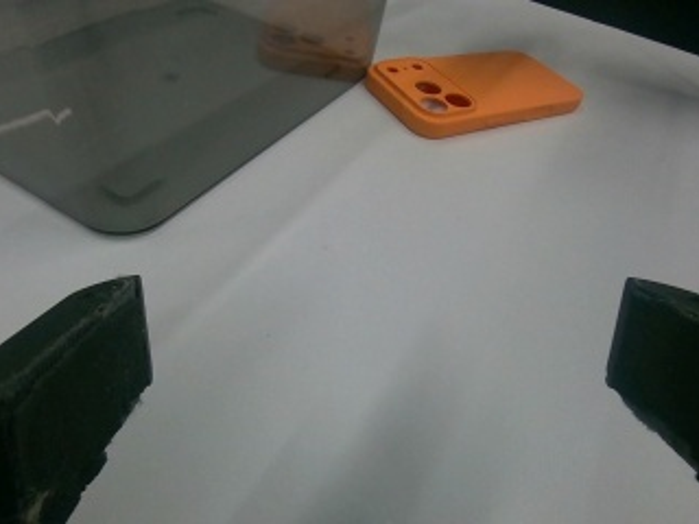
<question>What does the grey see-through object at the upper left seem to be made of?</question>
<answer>Clear tinted plastic</answer>
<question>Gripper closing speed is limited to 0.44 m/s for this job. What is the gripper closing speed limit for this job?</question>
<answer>The gripper closing speed limit is 0.44 m/s.</answer>
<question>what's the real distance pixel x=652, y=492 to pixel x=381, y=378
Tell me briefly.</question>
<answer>approx 9.9 cm</answer>
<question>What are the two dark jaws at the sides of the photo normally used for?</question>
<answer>They are used to grip and hold objects.</answer>
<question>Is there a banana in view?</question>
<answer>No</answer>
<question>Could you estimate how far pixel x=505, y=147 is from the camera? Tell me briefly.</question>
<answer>The depth is 29.6 cm.</answer>
